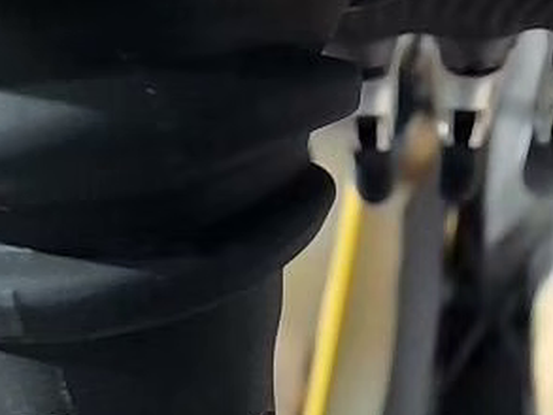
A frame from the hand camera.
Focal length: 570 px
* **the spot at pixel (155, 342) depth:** 6.7 cm
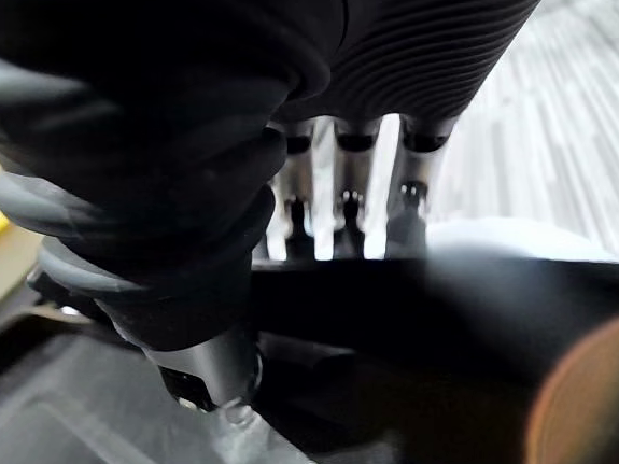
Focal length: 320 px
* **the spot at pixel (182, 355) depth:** 8.0 cm
